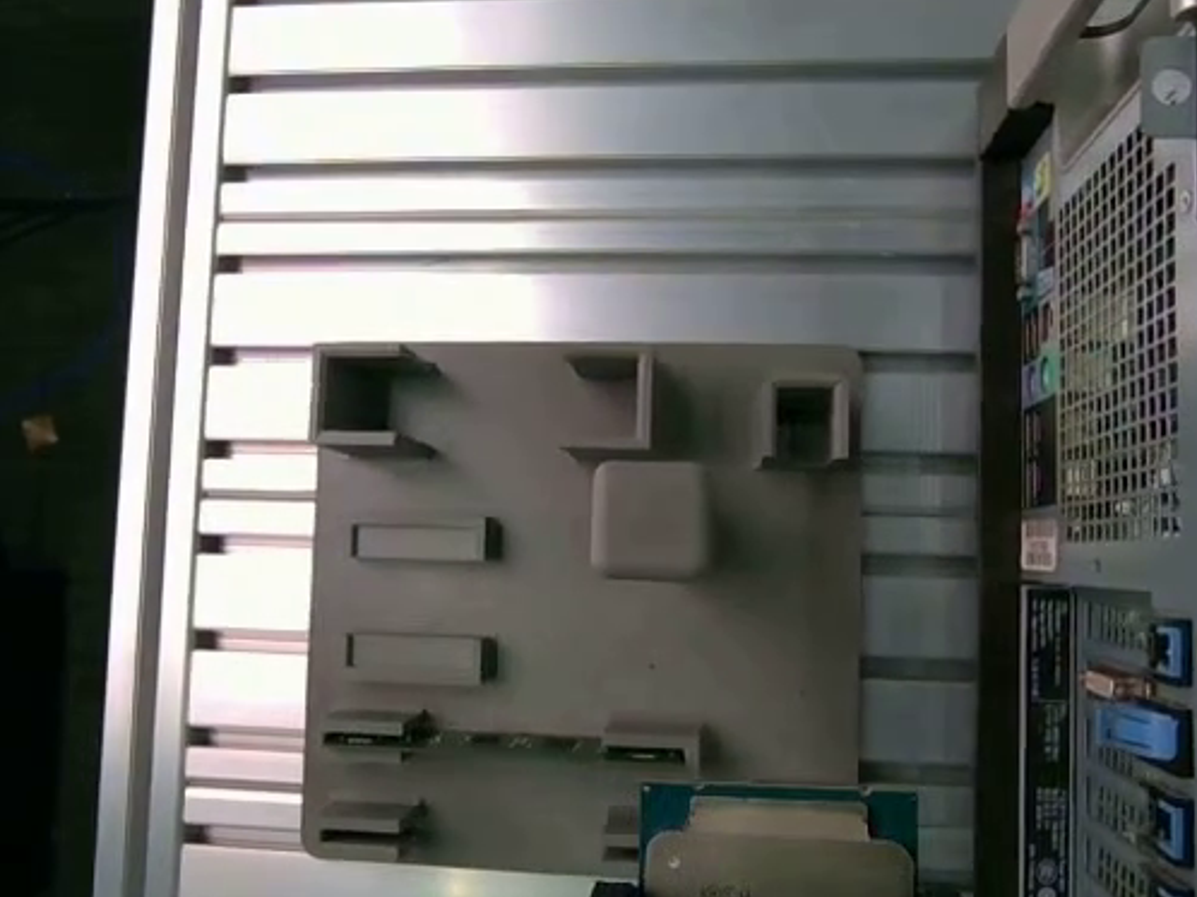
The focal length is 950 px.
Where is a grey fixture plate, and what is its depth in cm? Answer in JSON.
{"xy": [498, 684], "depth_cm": 37.1}
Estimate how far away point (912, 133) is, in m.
0.378
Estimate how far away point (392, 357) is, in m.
0.354
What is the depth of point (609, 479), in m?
0.234
